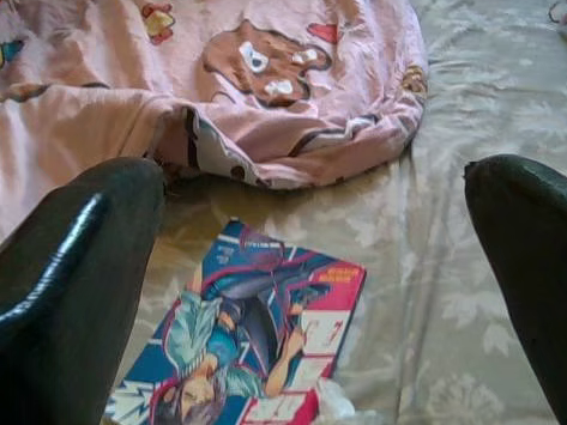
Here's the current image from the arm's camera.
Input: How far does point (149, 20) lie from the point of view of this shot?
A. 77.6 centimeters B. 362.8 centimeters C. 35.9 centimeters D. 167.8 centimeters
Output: A. 77.6 centimeters
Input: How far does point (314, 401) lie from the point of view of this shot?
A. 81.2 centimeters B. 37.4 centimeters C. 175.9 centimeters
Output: B. 37.4 centimeters
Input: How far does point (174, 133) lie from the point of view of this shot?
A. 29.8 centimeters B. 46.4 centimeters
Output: B. 46.4 centimeters
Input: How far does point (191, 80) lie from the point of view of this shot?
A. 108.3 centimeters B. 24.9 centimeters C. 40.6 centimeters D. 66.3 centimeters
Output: D. 66.3 centimeters
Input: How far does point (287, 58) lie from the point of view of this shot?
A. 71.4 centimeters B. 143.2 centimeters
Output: A. 71.4 centimeters
